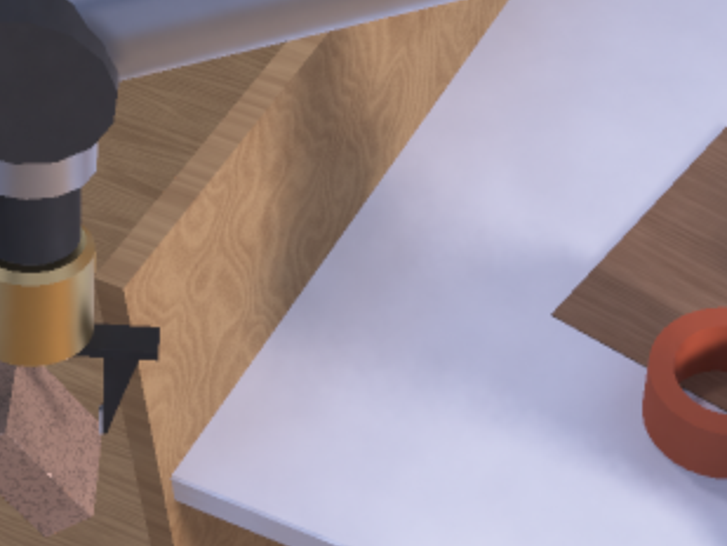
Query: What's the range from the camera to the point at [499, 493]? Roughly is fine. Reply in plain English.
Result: I'd say 1.16 m.
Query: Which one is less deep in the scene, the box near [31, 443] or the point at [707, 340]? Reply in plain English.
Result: Pretty sure it's the box near [31, 443].
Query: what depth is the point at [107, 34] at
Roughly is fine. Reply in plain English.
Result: It's 0.76 m away.
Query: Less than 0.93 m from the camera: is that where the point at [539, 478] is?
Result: no
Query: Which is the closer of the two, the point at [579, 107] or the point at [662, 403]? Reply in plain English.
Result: Pretty sure it's the point at [662, 403].
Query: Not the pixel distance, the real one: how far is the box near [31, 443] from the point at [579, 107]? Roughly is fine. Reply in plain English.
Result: They're about 0.63 m apart.
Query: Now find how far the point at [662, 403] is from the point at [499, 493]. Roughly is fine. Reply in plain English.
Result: It's about 0.12 m.
